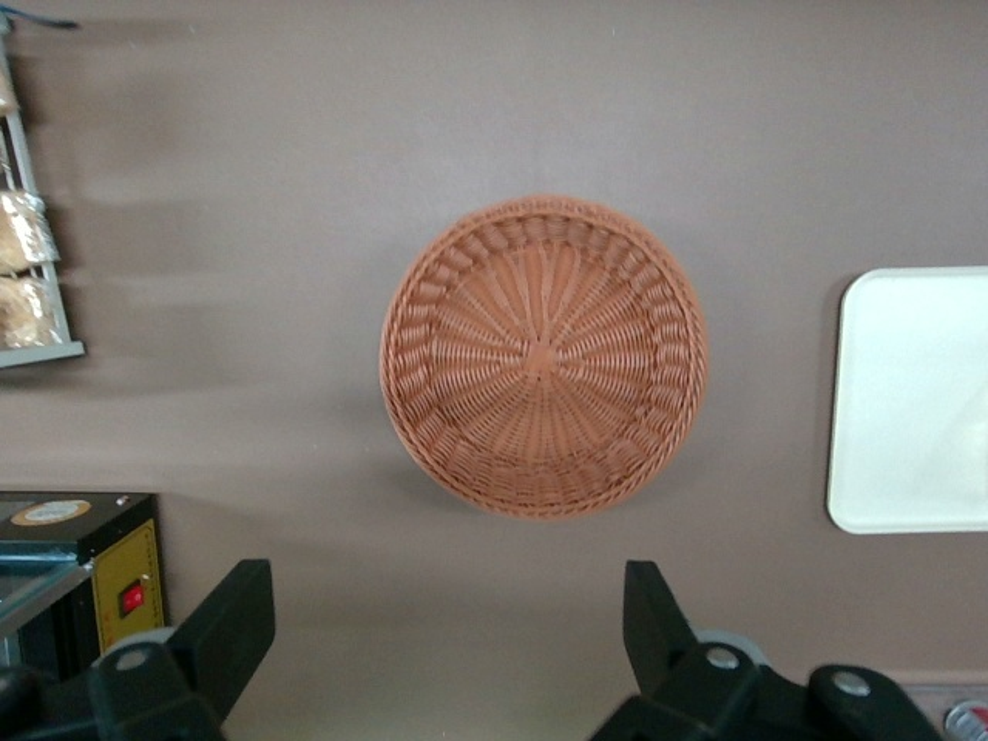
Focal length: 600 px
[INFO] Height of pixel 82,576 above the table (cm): 12.4
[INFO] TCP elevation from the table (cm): 43.7
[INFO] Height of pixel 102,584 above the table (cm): 10.2
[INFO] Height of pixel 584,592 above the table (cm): 0.0
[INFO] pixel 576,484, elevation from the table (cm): 3.3
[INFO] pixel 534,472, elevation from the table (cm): 2.2
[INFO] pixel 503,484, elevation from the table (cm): 3.5
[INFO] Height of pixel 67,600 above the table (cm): 13.1
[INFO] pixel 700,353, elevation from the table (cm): 5.6
